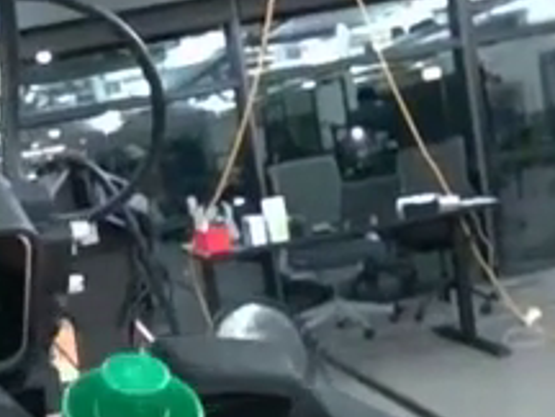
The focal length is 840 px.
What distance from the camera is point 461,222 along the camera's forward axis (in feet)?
15.949

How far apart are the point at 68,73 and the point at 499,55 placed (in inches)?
99.14

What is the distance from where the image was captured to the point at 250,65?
4732 mm

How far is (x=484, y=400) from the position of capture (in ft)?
12.884

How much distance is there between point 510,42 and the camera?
5.387 m

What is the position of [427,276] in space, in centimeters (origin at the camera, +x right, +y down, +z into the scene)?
(90.0, 43.9, 556.0)

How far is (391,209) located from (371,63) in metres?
0.839

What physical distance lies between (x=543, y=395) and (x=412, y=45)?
2.109 meters

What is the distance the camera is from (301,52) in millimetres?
4854

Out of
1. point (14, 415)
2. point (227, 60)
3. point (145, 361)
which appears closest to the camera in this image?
point (145, 361)

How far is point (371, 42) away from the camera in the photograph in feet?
16.338

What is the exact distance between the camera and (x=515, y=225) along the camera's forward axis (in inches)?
216.68

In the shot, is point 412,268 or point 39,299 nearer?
point 39,299

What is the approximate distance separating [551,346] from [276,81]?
198.5 cm

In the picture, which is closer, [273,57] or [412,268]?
[273,57]

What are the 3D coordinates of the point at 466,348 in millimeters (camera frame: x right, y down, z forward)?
(975, 760, 4751)

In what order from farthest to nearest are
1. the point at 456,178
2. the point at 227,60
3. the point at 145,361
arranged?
the point at 456,178, the point at 227,60, the point at 145,361

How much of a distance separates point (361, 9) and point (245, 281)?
65.23 inches

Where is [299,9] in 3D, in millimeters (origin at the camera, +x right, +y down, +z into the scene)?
(86, -1082, 4840)

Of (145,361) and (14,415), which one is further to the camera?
(14,415)

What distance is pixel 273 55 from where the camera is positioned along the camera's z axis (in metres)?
4.800

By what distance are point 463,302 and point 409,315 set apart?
518 mm

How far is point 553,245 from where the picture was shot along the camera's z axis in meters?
5.594
